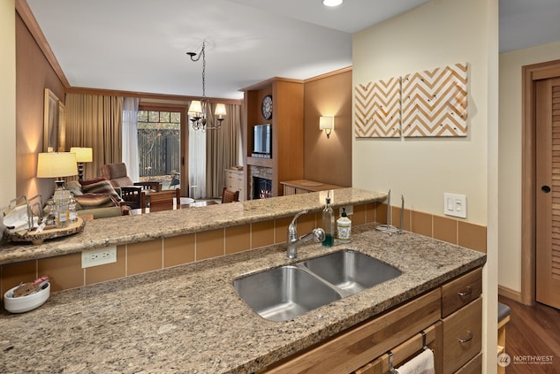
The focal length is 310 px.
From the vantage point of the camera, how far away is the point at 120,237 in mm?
1186

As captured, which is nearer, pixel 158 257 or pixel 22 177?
pixel 158 257

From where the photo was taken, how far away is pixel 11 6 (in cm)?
151

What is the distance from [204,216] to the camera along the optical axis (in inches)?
58.9

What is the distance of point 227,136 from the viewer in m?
8.11

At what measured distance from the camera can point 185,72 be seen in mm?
4754

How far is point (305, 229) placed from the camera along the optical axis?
1.72 m

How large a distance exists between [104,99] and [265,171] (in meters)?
3.92

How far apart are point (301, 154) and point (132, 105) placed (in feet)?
13.7

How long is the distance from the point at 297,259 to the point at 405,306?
50 centimetres

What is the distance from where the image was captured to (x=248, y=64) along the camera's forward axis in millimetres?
4215

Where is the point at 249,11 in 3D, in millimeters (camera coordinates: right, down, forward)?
(-251, -1446, 2574)

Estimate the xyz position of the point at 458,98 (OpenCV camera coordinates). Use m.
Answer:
(0.93, -0.46, 1.63)

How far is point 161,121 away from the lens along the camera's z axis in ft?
24.6

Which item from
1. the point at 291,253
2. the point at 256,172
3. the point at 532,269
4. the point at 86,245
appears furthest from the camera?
the point at 256,172

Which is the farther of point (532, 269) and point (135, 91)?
point (135, 91)

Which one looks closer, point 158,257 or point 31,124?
point 158,257

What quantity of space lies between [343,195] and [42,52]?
12.6 ft

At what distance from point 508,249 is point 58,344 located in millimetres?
3626

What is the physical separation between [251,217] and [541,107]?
3.00 m

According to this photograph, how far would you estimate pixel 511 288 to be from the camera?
3096 mm

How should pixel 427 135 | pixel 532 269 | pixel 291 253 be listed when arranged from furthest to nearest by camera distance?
pixel 532 269
pixel 427 135
pixel 291 253

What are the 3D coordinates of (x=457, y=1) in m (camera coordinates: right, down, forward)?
(0.92, -0.96, 1.62)
